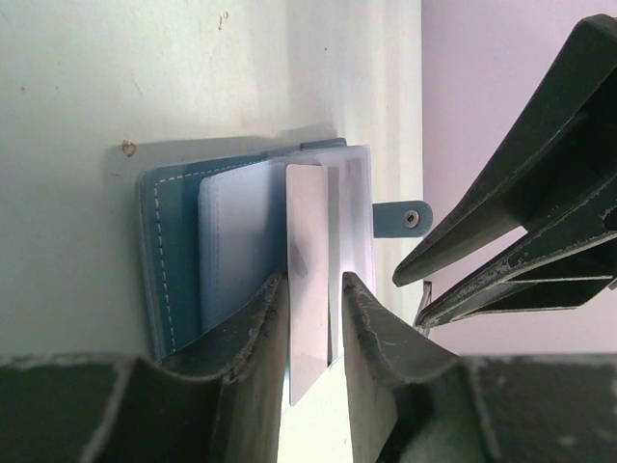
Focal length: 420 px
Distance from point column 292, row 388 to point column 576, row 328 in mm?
635 millimeters.

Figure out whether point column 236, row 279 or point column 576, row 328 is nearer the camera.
Point column 236, row 279.

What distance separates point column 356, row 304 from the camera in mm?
110 millimeters.

